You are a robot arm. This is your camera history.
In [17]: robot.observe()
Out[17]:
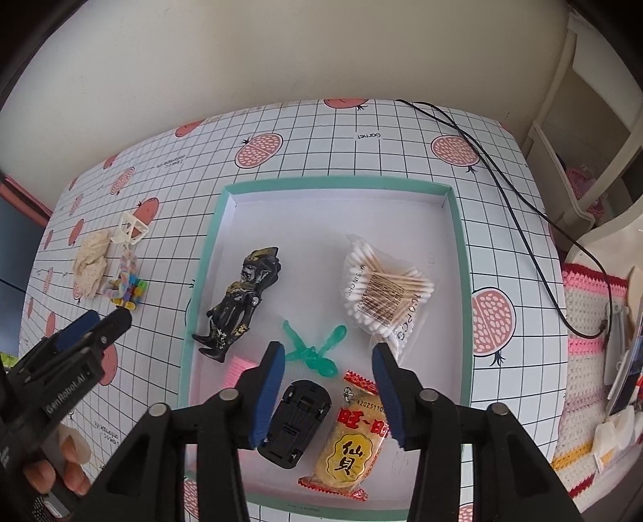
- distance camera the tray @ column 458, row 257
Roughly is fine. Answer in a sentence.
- The tray @ column 458, row 257 lies at roughly 18 cm from the camera.
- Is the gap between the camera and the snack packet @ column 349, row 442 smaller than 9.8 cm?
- No.
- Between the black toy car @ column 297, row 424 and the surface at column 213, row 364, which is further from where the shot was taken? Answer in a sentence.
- Of the surface at column 213, row 364 and the black toy car @ column 297, row 424, the one with the larger depth is the surface at column 213, row 364.
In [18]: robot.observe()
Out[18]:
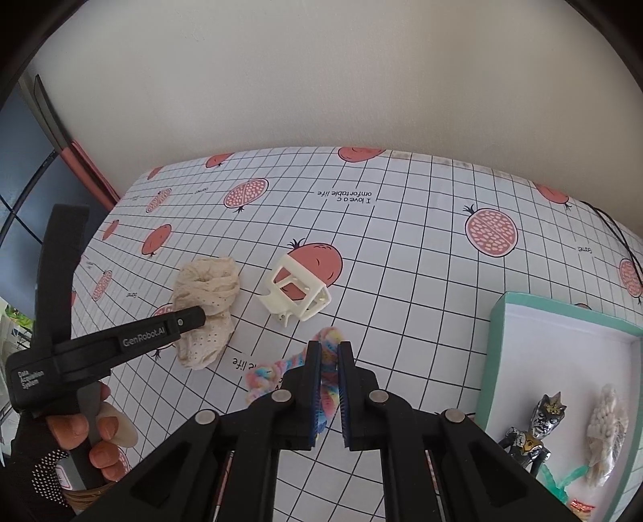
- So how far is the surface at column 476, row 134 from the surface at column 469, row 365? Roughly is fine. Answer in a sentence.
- The estimated distance from the surface at column 469, row 365 to the surface at column 476, row 134 is 30 cm.
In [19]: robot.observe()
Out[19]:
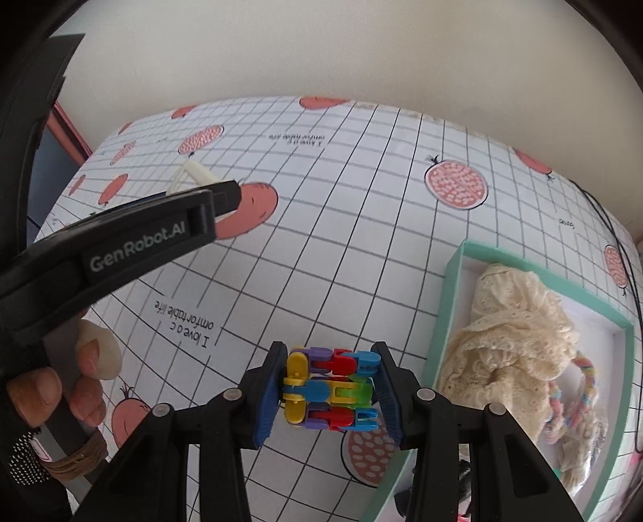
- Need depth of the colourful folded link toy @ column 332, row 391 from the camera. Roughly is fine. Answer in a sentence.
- In camera coordinates, the colourful folded link toy @ column 332, row 391 has a depth of 10 cm.
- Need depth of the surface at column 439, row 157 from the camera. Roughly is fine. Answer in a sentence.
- In camera coordinates, the surface at column 439, row 157 has a depth of 20 cm.
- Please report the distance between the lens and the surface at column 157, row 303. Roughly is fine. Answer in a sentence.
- The camera sees the surface at column 157, row 303 at a depth of 16 cm.
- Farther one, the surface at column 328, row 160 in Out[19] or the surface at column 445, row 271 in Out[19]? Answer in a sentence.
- Comparing the surface at column 328, row 160 in Out[19] with the surface at column 445, row 271 in Out[19], the object at greater depth is the surface at column 328, row 160 in Out[19].
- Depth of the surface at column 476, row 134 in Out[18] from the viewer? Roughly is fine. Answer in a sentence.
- From where the picture was taken, the surface at column 476, row 134 in Out[18] is about 25 cm away.
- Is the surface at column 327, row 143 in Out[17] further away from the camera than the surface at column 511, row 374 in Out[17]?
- Yes.
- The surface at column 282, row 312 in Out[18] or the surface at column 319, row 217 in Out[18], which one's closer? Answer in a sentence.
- The nearer to the camera, of the surface at column 319, row 217 in Out[18] and the surface at column 282, row 312 in Out[18], is the surface at column 282, row 312 in Out[18].
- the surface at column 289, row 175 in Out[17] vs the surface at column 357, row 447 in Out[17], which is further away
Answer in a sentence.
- Looking at the surface at column 289, row 175 in Out[17] and the surface at column 357, row 447 in Out[17], the one further back is the surface at column 289, row 175 in Out[17].
